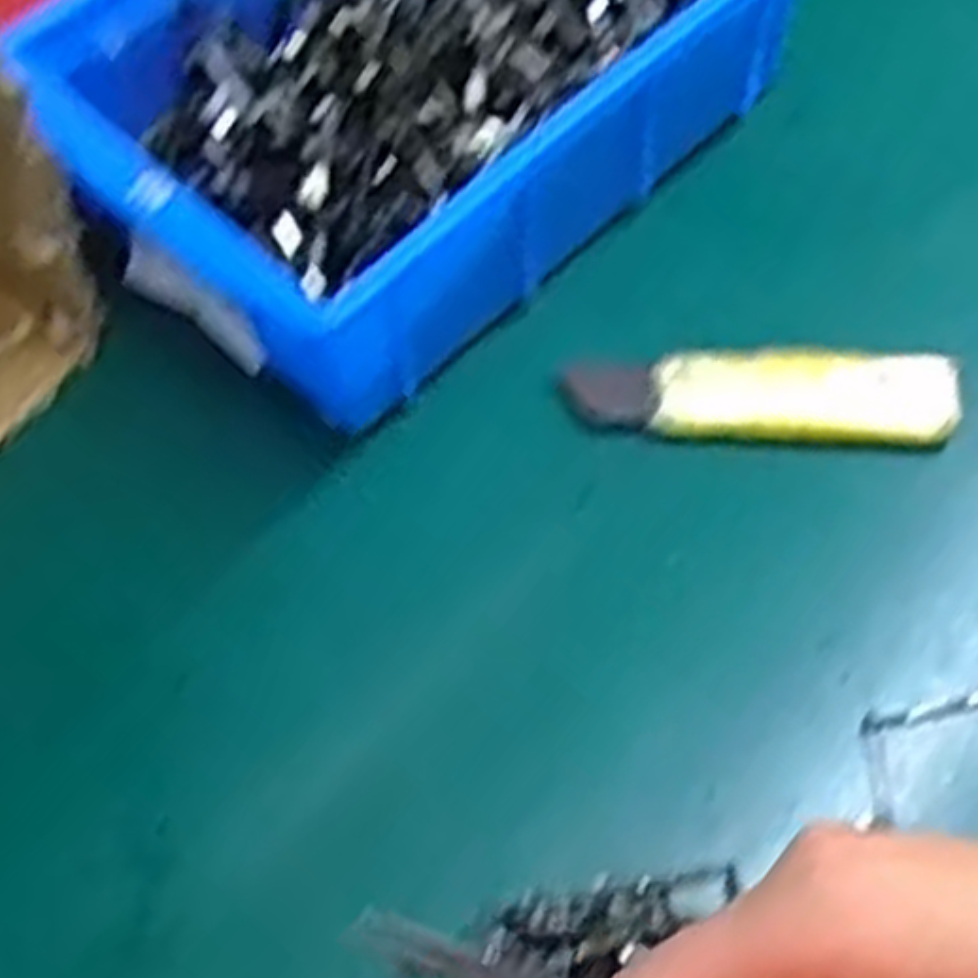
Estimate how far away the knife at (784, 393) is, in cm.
40.4
